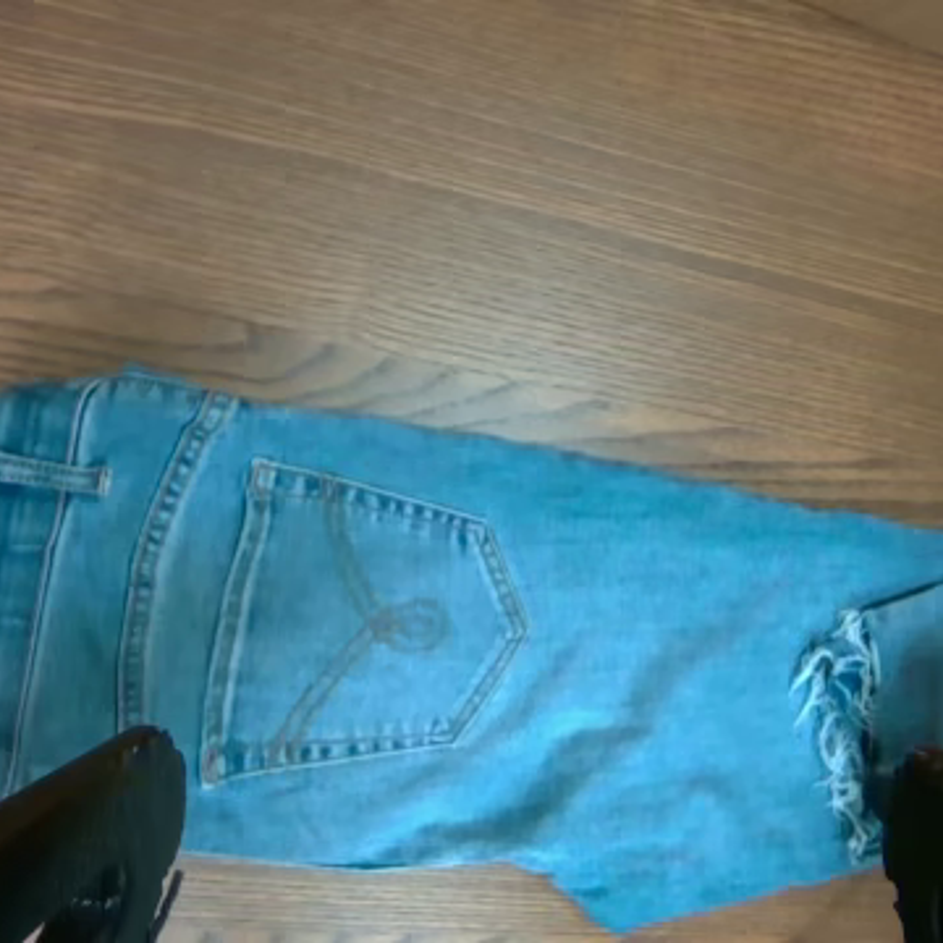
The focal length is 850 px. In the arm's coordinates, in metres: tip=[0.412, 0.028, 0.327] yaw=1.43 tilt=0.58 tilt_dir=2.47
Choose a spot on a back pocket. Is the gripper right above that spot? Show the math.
Back pocket: pixel (370, 624)
Spot straight below the gripper: (323, 564)
Error right in the picture ~ 0.023 m
Error up in the picture ~ -0.030 m
Picture right, in the arm's axes = (cos(yaw), sin(yaw)) = (cos(1.43), sin(1.43)) = (0.140, 0.990)
Picture up, in the arm's axes = (-sin(yaw), cos(yaw)) = (-0.990, 0.140)
Move = error right * picture right + error up * picture up = 0.023 * (0.140, 0.990) + (-0.030) * (-0.990, 0.140) = (0.033, 0.019) m
Target = tip + move = (0.412, 0.028) + (0.033, 0.019) = (0.445, 0.047) m
Distance to move = sqrt(0.033**2 + 0.019**2) = 0.038 m
Lined up (within 0.02 m)? 0.038 >= 0.02, so no
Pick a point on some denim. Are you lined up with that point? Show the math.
Denim: pixel (488, 650)
Spot straight below the gripper: (323, 564)
Error right in the picture ~ 0.083 m
Error up in the picture ~ -0.046 m
Picture right, in the arm's axes = (cos(yaw), sin(yaw)) = (cos(1.43), sin(1.43)) = (0.140, 0.990)
Picture up, in the arm's axes = (-sin(yaw), cos(yaw)) = (-0.990, 0.140)
Move = error right * picture right + error up * picture up = 0.083 * (0.140, 0.990) + (-0.046) * (-0.990, 0.140) = (0.057, 0.076) m
Target = tip + move = (0.412, 0.028) + (0.057, 0.076) = (0.469, 0.104) m
Distance to move = sqrt(0.057**2 + 0.076**2) = 0.095 m
Lined up (within 0.02 m)? 0.095 >= 0.02, so no
